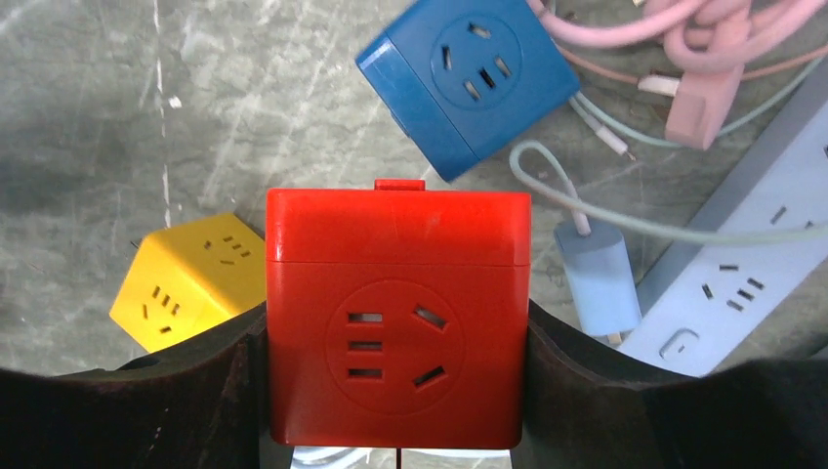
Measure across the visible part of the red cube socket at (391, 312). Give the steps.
Actual size: about 5.6 cm
Edges: (267, 311), (526, 315)
Size in pixels = sqrt((526 - 267)^2 + (315 - 311)^2) = 259 px
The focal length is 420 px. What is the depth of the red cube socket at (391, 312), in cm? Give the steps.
Depth = focal length * actual size / size in pixels = 420 * 5.6 / 259 = 9.1 cm
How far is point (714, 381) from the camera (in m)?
0.040
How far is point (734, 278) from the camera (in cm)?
18.6
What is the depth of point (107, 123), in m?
0.243
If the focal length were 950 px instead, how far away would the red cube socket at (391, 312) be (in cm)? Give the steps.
Depth = focal length * actual size / size in pixels = 950 * 5.6 / 259 = 20.5 cm
